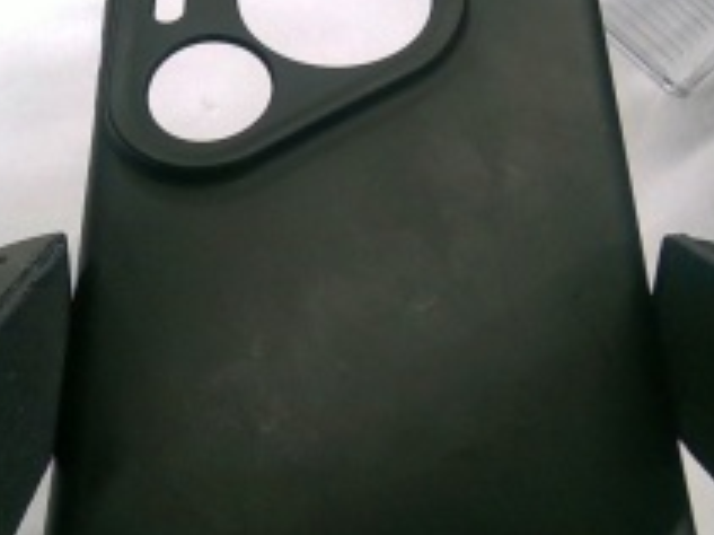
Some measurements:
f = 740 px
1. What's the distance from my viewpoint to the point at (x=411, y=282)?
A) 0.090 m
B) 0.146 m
A
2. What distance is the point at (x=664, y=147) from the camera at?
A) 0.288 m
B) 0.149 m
A
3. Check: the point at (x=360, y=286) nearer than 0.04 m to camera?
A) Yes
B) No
B
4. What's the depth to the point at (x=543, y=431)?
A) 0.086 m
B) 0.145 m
A
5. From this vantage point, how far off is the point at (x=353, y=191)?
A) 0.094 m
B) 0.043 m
A
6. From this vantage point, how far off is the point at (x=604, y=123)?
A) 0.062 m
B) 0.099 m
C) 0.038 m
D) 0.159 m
B
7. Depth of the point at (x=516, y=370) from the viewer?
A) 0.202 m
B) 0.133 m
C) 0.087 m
C
